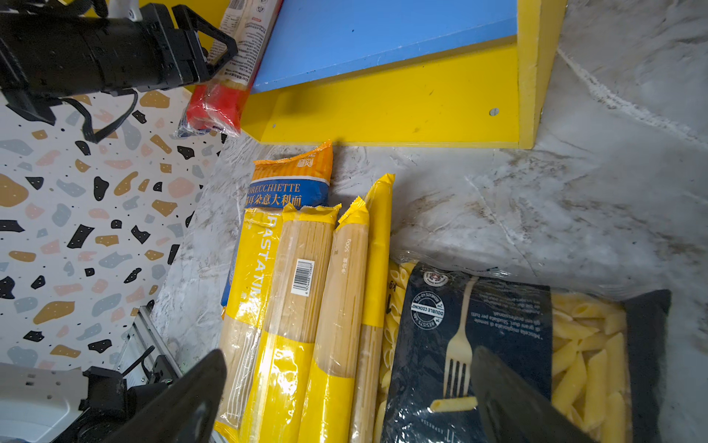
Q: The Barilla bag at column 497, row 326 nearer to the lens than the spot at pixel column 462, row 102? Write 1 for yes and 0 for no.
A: 1
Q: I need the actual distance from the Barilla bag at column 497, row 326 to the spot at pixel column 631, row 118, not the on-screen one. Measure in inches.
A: about 8.4 in
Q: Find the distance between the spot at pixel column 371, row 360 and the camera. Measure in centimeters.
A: about 22.3 cm
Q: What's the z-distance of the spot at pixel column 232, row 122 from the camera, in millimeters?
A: about 320 mm
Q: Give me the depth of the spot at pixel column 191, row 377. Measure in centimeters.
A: about 7.7 cm
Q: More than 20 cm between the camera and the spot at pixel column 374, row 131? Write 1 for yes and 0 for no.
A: 1
